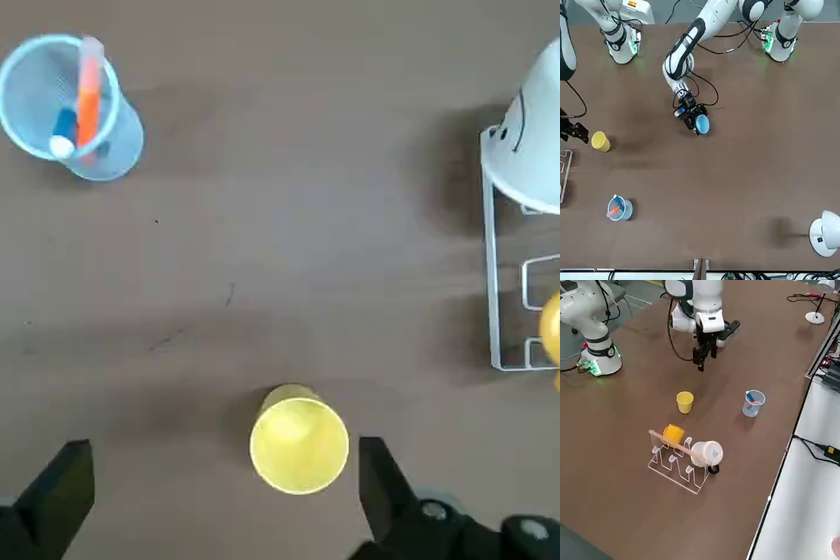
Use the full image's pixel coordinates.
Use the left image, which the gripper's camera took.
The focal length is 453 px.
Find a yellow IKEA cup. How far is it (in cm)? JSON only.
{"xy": [299, 441], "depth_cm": 39.6}
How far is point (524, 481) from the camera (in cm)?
42.8
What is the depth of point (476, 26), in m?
0.415
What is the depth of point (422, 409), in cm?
42.7
